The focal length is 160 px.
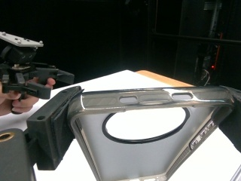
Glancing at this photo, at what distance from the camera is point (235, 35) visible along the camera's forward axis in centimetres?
136.2

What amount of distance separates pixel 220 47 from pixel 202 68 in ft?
1.101

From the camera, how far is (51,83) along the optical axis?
0.389 metres

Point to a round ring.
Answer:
(145, 124)

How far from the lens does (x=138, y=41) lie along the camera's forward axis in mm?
1540

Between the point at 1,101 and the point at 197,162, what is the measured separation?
0.370 meters

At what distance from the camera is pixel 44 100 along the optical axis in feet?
1.691

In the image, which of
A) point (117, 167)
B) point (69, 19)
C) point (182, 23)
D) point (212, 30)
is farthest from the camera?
point (212, 30)

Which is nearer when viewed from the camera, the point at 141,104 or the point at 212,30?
the point at 141,104

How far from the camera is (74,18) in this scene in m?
1.119

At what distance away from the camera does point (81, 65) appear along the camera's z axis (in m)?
1.229

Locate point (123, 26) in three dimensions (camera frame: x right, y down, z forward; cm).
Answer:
(2.6, -55.3, 142.1)

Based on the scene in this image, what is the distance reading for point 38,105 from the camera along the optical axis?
48.4cm

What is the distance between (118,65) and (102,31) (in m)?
0.327

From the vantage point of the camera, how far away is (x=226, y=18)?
1.755m

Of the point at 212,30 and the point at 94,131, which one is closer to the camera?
the point at 94,131

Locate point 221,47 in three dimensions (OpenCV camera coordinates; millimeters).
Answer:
(1213, -511, 1850)

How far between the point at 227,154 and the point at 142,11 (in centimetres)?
146.5
